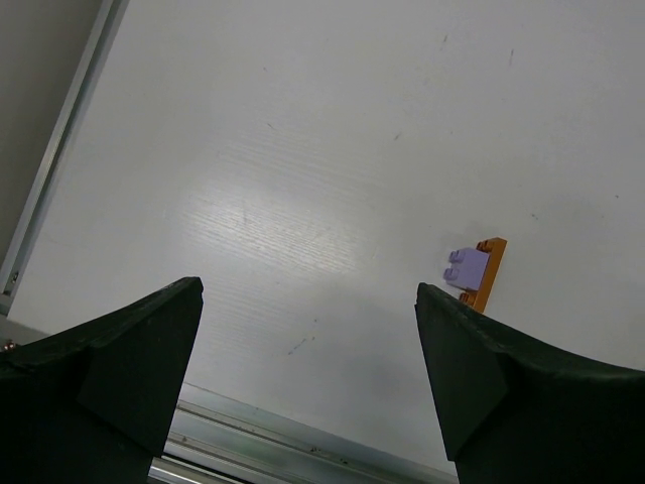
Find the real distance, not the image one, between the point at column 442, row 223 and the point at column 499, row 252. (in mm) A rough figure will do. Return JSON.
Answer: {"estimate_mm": 56}
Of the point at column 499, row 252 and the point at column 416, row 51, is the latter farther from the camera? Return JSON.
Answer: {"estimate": true}
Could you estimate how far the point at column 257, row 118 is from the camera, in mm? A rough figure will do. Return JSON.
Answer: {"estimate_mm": 370}
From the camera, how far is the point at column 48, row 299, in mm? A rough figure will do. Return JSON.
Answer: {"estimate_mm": 360}
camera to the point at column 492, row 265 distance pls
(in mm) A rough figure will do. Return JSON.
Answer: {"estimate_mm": 323}
